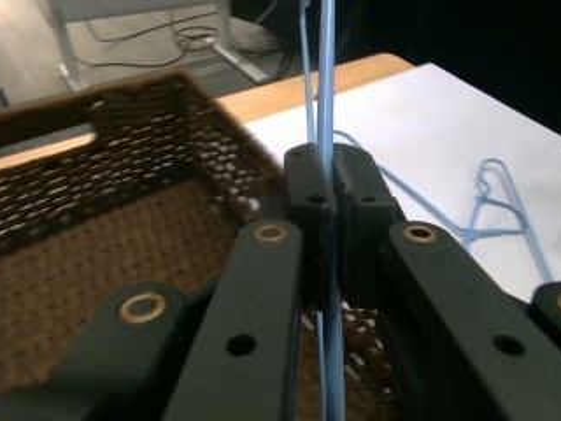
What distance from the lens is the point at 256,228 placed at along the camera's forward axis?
83 millimetres

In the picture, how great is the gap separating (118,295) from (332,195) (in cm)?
5.0

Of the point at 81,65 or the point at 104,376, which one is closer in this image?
the point at 104,376

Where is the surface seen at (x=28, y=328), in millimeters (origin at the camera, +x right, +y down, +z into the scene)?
(-185, 87, 286)

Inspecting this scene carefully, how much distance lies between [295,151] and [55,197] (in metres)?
0.31

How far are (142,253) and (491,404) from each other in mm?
333

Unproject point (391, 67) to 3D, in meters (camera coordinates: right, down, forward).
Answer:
(0.214, -0.275, 0.718)

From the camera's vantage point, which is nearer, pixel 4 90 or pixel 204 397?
pixel 204 397

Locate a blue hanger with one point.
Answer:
(326, 106)

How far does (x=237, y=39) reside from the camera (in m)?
2.14

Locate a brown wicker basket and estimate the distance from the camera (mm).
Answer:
(58, 255), 331 mm

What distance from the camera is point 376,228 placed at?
0.09 m

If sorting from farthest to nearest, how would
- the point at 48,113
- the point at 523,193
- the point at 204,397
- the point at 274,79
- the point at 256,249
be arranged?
the point at 274,79 → the point at 523,193 → the point at 48,113 → the point at 256,249 → the point at 204,397

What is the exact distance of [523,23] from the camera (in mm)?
1066

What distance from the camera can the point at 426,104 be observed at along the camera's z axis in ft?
1.96

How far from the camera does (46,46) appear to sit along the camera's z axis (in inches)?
72.83

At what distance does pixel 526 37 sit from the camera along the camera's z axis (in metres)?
1.07

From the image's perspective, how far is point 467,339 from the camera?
0.05m

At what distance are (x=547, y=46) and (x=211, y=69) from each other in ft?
4.67
